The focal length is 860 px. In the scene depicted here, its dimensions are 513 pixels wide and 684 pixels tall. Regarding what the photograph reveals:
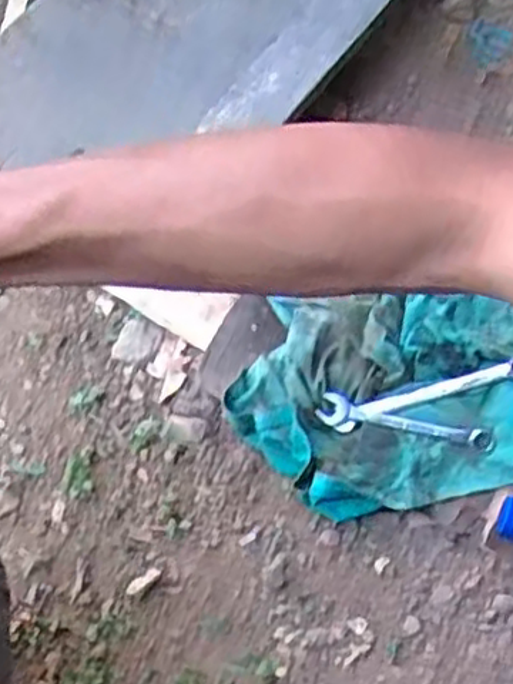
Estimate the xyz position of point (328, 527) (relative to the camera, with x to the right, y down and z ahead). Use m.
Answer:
(0.058, 0.150, 0.685)

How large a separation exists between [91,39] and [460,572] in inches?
23.34

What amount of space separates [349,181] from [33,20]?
1.965ft

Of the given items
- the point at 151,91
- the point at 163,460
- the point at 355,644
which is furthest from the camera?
the point at 151,91

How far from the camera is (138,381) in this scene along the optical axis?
752mm

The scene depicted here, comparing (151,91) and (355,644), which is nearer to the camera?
(355,644)

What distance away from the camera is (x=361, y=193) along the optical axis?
0.34m

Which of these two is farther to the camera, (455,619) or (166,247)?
(455,619)

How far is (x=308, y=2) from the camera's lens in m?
0.85

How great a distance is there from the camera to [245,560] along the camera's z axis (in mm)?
675

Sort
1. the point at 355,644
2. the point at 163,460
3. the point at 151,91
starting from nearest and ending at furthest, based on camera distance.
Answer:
the point at 355,644 → the point at 163,460 → the point at 151,91

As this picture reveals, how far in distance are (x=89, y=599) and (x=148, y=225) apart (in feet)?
1.32

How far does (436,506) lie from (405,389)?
0.326 feet

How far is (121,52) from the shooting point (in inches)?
32.97

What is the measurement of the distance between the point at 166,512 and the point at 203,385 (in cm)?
11.3

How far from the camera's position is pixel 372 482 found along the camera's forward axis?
678mm

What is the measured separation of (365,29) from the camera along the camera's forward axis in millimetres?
887

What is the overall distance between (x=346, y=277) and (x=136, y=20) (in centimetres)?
59.4

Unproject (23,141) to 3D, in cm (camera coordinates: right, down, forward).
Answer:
(-20.6, -17.8, 78.6)

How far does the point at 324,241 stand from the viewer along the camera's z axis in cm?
34.9

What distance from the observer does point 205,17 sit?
85.7 centimetres

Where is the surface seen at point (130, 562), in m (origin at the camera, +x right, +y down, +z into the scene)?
(-0.098, 0.172, 0.673)
